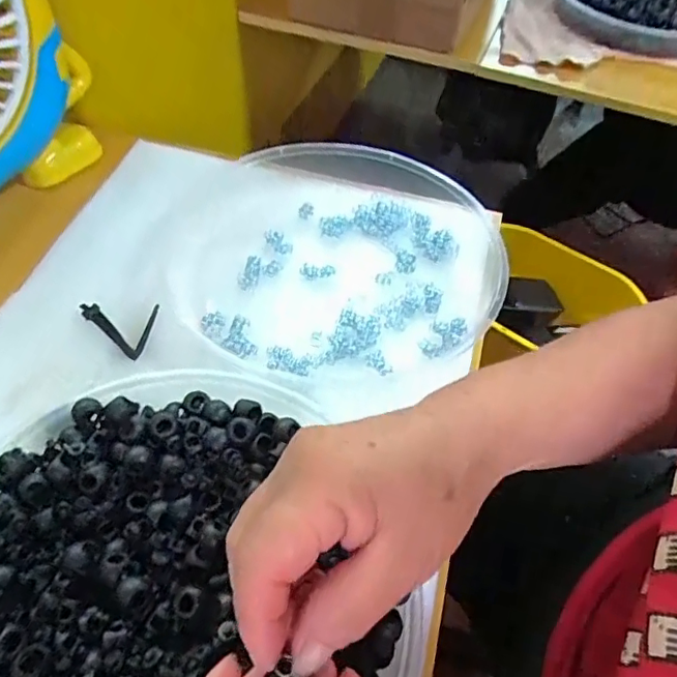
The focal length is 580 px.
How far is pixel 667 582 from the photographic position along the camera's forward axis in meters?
0.219

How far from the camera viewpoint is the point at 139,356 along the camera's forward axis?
1.275 feet

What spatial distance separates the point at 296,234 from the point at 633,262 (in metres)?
1.323

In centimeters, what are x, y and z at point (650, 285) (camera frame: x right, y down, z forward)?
(83.6, -14.3, 154.9)

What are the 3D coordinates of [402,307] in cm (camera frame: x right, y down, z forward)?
(4.6, -2.2, 41.7)

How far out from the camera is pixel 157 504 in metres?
0.292

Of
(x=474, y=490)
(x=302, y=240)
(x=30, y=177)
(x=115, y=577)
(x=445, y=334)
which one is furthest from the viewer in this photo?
(x=30, y=177)

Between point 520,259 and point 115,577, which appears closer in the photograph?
point 115,577

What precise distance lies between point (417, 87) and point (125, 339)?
0.723 meters

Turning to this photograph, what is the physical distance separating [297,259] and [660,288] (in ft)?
4.714

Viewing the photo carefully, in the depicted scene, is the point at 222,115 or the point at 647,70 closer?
the point at 222,115

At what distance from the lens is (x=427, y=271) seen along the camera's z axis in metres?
0.448

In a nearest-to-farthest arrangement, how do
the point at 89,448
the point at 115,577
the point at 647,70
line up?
the point at 115,577 < the point at 89,448 < the point at 647,70

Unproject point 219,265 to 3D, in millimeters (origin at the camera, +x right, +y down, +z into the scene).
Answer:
(-88, -54, 430)

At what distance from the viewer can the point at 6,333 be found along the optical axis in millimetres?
394

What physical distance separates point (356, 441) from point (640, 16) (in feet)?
4.505

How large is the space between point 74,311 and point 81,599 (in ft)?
0.677

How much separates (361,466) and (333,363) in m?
0.193

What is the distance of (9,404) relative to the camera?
36.5 cm

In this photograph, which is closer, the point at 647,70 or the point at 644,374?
the point at 644,374

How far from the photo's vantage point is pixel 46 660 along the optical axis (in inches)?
9.80

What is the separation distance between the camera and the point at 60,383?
376 millimetres

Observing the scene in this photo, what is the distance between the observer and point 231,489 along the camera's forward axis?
0.298 meters
